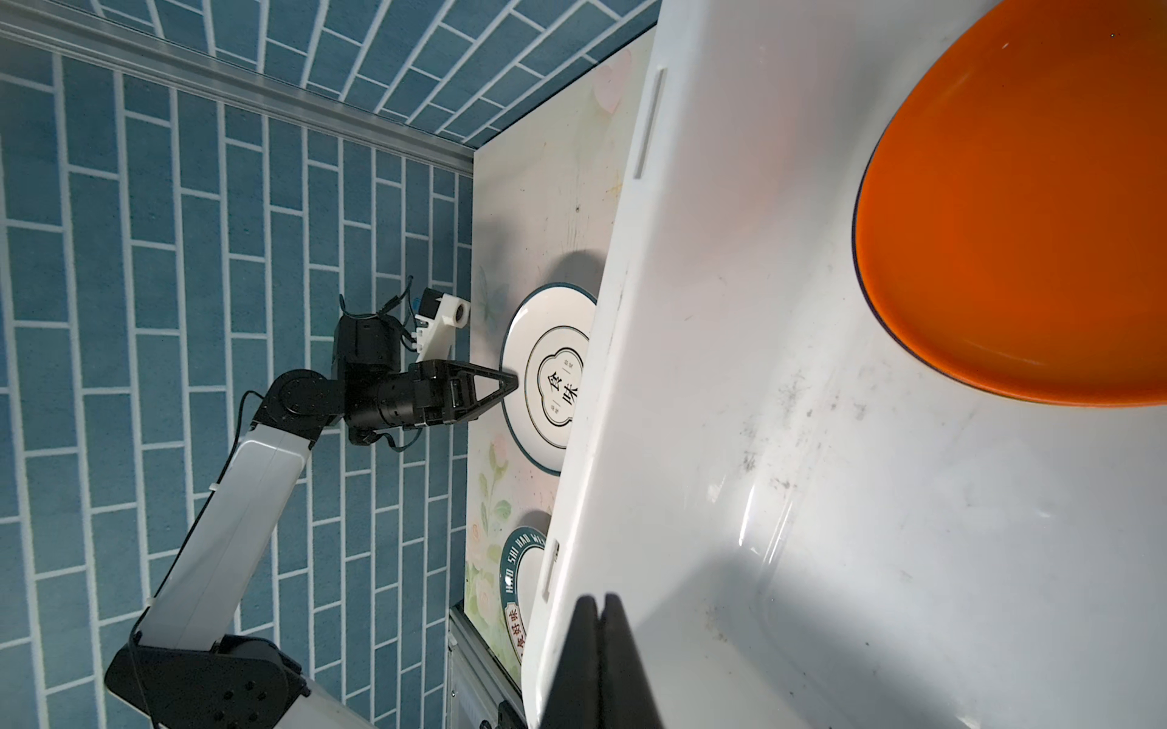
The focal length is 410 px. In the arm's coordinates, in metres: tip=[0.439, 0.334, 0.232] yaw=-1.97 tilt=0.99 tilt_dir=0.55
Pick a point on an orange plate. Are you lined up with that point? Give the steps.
Orange plate: pixel (1011, 211)
Where the gripper would land if lowered vertically: (883, 488)
Error right in the picture ≈ 0.056 m
Error up in the picture ≈ 0.119 m
Picture right, in the arm's axes = (cos(yaw), sin(yaw)) = (cos(-1.97), sin(-1.97)) = (-0.389, -0.921)
Picture up, in the arm's axes = (-sin(yaw), cos(yaw)) = (0.921, -0.389)
Move = error right * picture right + error up * picture up = 0.056 * (-0.389, -0.921) + 0.119 * (0.921, -0.389) = (0.088, -0.098) m
Goal = tip + move = (0.439, 0.334) + (0.088, -0.098) = (0.527, 0.236) m
Distance to move = sqrt(0.088^2 + (-0.098)^2) = 0.132 m
Lined up (within 0.02 m)? 0.132 >= 0.02, so no
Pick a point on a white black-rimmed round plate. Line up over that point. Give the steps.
White black-rimmed round plate: pixel (544, 345)
Where the gripper would land if lowered vertically: (883, 488)
Error right in the picture ≈ -0.311 m
Error up in the picture ≈ 0.101 m
Picture right, in the arm's axes = (cos(yaw), sin(yaw)) = (cos(-1.97), sin(-1.97)) = (-0.389, -0.921)
Picture up, in the arm's axes = (-sin(yaw), cos(yaw)) = (0.921, -0.389)
Move = error right * picture right + error up * picture up = -0.311 * (-0.389, -0.921) + 0.101 * (0.921, -0.389) = (0.214, 0.247) m
Goal = tip + move = (0.439, 0.334) + (0.214, 0.247) = (0.653, 0.581) m
Distance to move = sqrt(0.214^2 + 0.247^2) = 0.327 m
Already lined up (within 0.02 m)? 0.327 >= 0.02, so no
